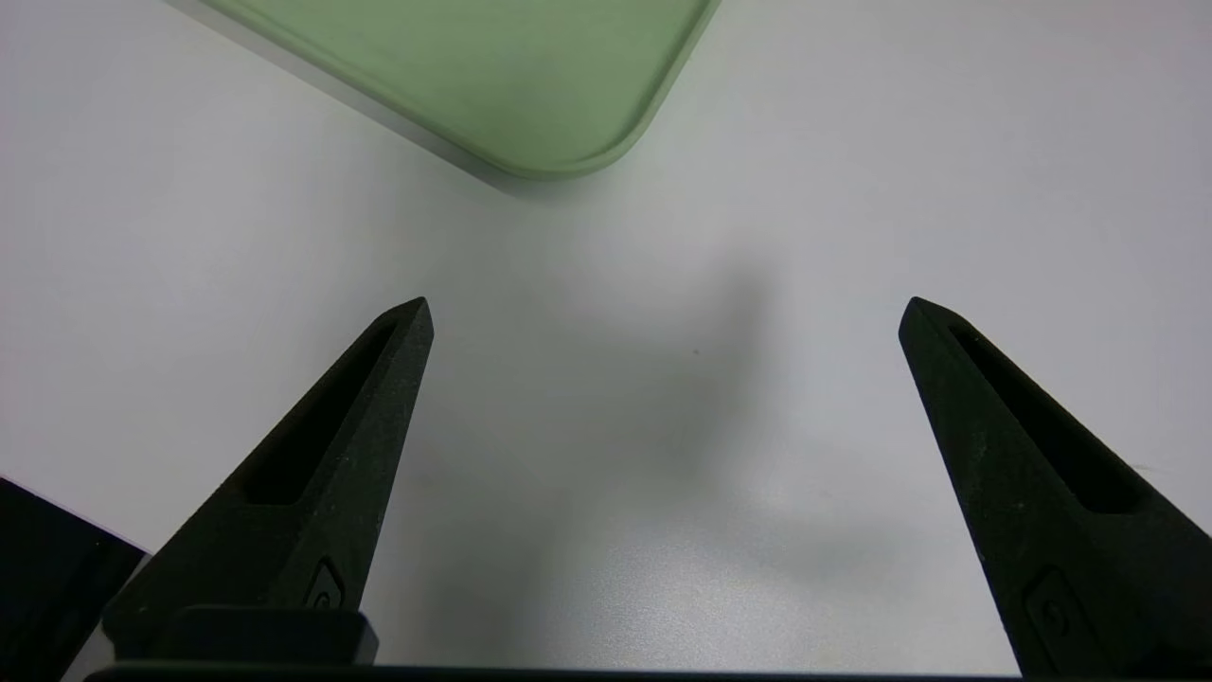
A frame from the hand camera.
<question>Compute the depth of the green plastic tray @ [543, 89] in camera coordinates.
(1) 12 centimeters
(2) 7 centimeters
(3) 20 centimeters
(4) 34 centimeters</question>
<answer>(3) 20 centimeters</answer>
